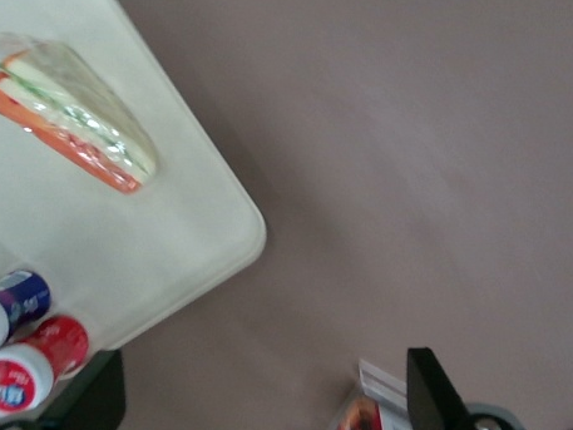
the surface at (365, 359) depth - 45.2 cm.
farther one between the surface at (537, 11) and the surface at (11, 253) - The surface at (11, 253).
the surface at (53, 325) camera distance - 44.8 cm.
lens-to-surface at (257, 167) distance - 42.7 cm.
